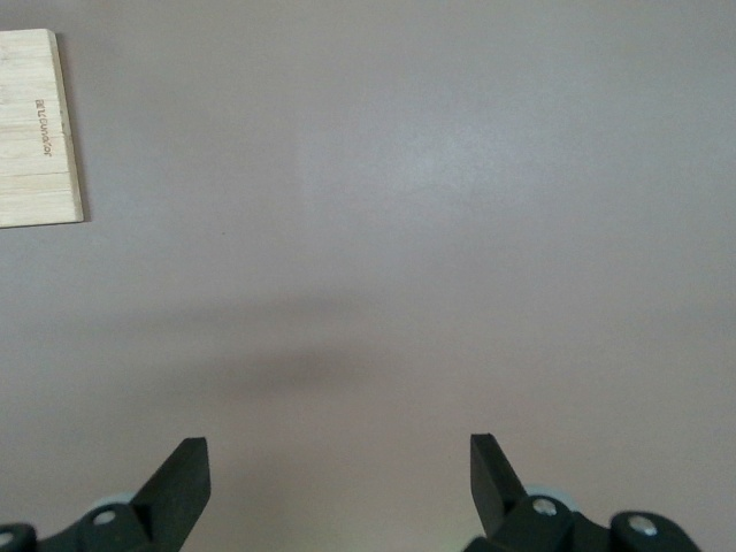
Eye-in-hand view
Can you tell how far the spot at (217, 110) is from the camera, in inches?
22.5 in, roughly.
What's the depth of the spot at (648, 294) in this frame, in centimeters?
59.9 cm or so.
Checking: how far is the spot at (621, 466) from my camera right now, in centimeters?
Somewhere near 63.3 cm.
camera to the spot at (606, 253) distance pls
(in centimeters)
59.2 cm from the camera.
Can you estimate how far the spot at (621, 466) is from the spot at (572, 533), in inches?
About 25.9 in apart.
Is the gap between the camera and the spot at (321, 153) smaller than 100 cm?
yep
